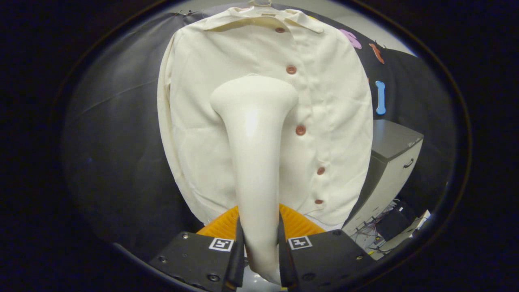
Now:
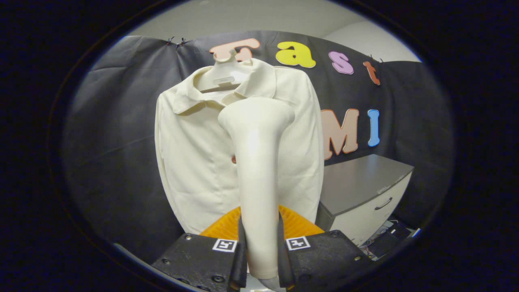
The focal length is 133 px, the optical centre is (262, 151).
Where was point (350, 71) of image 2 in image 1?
[359, 46]
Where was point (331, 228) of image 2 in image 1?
[379, 179]
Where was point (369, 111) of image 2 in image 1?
[376, 82]
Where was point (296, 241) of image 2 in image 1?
on the gripper
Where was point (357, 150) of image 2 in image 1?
hidden
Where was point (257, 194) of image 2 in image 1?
moved
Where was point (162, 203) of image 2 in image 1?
[158, 170]
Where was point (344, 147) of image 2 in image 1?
hidden
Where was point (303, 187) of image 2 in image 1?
[361, 120]
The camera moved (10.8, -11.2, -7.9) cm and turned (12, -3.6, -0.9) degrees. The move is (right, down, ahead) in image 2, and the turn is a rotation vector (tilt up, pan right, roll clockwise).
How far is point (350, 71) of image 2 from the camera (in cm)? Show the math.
Same point in image 1: (359, 46)
Lens distortion: too large to triangulate
Depth ≈ 57.8 cm
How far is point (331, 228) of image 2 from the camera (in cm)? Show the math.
Same point in image 1: (379, 179)
Lens distortion: too large to triangulate
Depth ≈ 25.3 cm
